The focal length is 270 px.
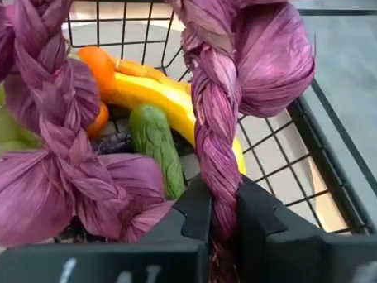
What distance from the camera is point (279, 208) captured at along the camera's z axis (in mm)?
76

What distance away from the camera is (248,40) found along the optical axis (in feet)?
0.315

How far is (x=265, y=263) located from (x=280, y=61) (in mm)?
70

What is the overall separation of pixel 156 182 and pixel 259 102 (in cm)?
7.9

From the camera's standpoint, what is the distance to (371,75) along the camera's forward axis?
6.753ft

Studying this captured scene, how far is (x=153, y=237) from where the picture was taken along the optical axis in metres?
0.060

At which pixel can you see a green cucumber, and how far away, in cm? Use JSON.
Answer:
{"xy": [156, 145], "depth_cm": 20.7}

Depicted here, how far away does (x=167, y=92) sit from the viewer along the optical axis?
0.236m

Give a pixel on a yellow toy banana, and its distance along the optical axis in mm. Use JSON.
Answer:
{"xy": [156, 96], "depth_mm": 236}

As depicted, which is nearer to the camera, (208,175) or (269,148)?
(208,175)

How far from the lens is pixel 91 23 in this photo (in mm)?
329

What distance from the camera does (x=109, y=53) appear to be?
0.317 metres

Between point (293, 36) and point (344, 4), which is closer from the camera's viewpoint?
point (293, 36)

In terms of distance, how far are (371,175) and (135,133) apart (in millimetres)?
1821

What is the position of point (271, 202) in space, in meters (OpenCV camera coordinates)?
(0.025, 0.018, 0.079)

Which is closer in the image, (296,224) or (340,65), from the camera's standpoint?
(296,224)

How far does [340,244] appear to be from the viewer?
0.119ft

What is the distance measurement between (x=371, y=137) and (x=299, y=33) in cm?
202.7

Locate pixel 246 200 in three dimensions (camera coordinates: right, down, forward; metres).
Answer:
(0.017, 0.018, 0.081)
